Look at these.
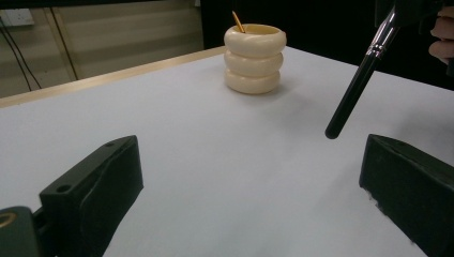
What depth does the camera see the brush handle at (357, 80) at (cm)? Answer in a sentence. The distance between the lens and the brush handle at (357, 80) is 18.6 centimeters.
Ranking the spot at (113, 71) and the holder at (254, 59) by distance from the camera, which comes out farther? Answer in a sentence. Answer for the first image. Measured from the camera, the farther of the spot at (113, 71) and the holder at (254, 59) is the spot at (113, 71).
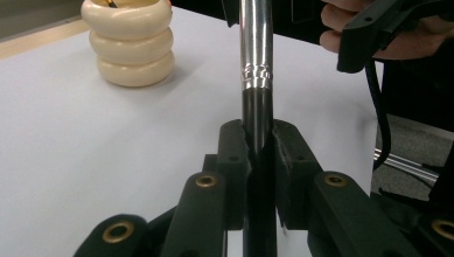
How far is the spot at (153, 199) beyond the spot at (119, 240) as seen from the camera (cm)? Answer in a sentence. The spot at (153, 199) sits deeper in the scene than the spot at (119, 240), by 16.3 centimeters.
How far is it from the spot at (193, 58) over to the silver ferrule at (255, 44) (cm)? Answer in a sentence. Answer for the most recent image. The distance separating the spot at (193, 58) and the silver ferrule at (255, 44) is roughly 34.0 centimeters.
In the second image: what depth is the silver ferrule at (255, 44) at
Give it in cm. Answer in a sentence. The camera's distance to the silver ferrule at (255, 44) comes out to 8.8 centimeters.
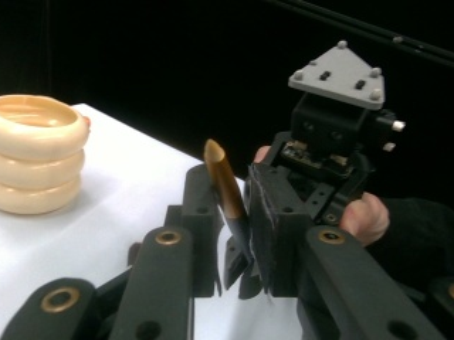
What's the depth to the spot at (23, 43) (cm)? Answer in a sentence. From where the picture was taken, the spot at (23, 43) is about 113.2 centimeters away.
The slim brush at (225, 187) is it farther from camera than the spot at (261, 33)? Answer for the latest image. No.
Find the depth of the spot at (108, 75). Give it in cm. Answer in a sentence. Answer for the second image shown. The spot at (108, 75) lies at roughly 32.7 centimeters from the camera.
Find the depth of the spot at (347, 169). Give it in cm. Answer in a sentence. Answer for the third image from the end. The depth at the spot at (347, 169) is 26.1 centimeters.
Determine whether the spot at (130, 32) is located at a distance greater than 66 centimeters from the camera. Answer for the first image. Yes.
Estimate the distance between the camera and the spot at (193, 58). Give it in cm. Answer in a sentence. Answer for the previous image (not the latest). The spot at (193, 58) sits 41.1 centimeters from the camera.
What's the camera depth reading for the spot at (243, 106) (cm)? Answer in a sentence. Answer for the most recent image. Measured from the camera, the spot at (243, 106) is 101.5 centimeters away.
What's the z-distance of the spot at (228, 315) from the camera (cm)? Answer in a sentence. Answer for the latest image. The depth of the spot at (228, 315) is 29.1 centimeters.
